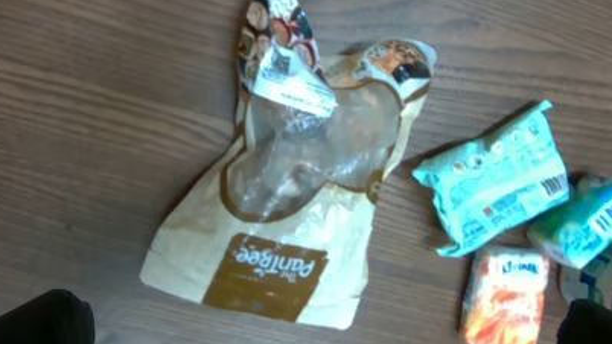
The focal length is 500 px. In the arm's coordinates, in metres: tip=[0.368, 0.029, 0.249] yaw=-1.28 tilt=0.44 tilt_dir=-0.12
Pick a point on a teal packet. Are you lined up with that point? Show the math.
Teal packet: at (494, 177)
Where the gripper would land: (255, 180)
Offset right in the picture ~ 0.168 m
Offset up in the picture ~ -0.001 m
Picture right, in the arm's axes = (cos(yaw), sin(yaw)) = (cos(-1.28), sin(-1.28)) = (0.287, -0.958)
Picture up, in the arm's axes = (-sin(yaw), cos(yaw)) = (0.958, 0.287)
Move = offset right * picture right + offset up * picture up = 0.168 * (0.287, -0.958) + (-0.001) * (0.958, 0.287) = (0.047, -0.161) m
Goal = tip + move = (0.368, 0.029) + (0.047, -0.161) = (0.415, -0.132) m
Distance to move = sqrt(0.047**2 + (-0.161)**2) = 0.168 m
Lined up (within 0.02 m)? 0.168 >= 0.02, so no
